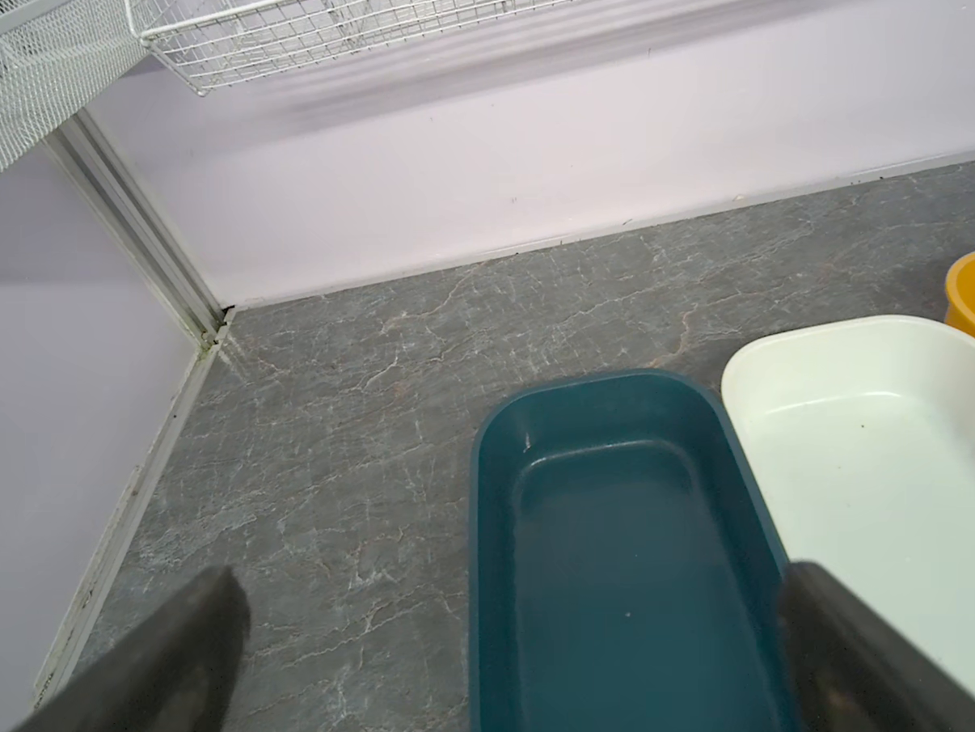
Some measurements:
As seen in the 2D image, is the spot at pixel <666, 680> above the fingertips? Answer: No.
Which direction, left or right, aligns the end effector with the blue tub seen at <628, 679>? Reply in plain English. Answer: With respect to the fingers, the blue tub seen at <628, 679> is located on the right.
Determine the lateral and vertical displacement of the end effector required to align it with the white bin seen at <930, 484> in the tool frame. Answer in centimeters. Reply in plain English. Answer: To line the gripper up with the white bin seen at <930, 484> in its own frame, it should move 27.6 cm to the right and 17.2 cm down.
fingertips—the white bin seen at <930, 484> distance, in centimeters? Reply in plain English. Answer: The separation between the fingertips and the white bin seen at <930, 484> measures 37.9 cm.
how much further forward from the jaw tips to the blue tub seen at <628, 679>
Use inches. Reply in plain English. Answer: The axial distance from the jaws to the blue tub seen at <628, 679> is 4.8 in.
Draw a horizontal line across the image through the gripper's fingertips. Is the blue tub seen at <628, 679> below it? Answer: Yes.
